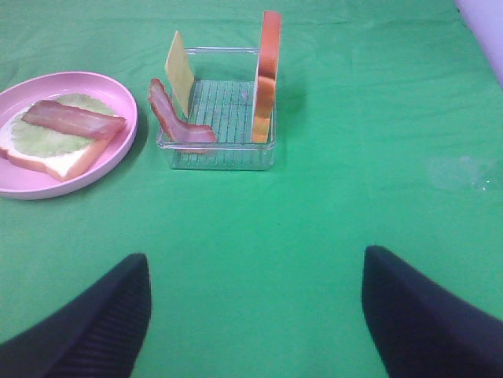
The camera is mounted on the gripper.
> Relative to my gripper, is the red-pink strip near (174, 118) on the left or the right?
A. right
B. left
B
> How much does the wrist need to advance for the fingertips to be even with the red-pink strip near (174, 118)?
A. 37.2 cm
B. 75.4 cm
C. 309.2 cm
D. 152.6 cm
A
